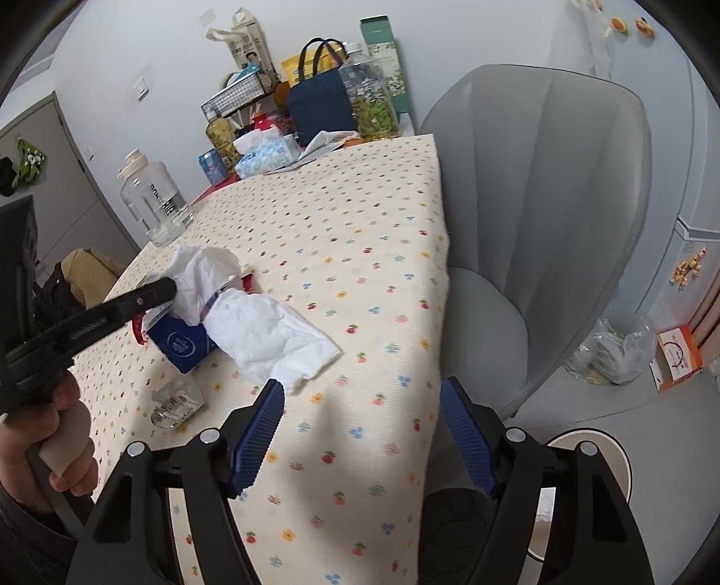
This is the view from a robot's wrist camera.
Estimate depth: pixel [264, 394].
It's 3.9 inches away.
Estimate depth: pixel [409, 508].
It's 4.8 inches away.
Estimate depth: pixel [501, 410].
It's 15.3 inches away.
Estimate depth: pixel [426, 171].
It's 13.9 inches away.
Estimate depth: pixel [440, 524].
It's 9.9 inches away.
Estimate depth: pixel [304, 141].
It's 22.9 inches away.
